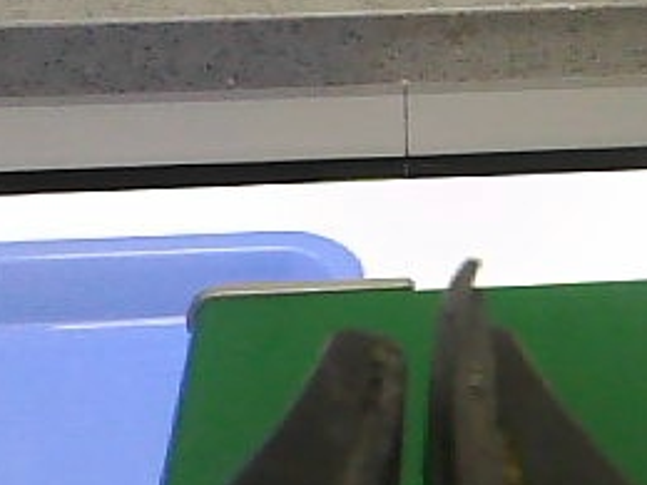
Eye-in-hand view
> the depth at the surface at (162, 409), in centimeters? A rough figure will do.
50 cm.
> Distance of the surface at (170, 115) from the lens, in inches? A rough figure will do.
24 in.
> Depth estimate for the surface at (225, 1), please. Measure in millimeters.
597 mm.
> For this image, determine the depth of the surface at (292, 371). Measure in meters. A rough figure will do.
0.41 m.
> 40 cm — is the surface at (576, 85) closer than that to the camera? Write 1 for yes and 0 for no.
0
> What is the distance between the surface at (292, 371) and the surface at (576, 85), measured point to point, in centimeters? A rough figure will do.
26 cm.
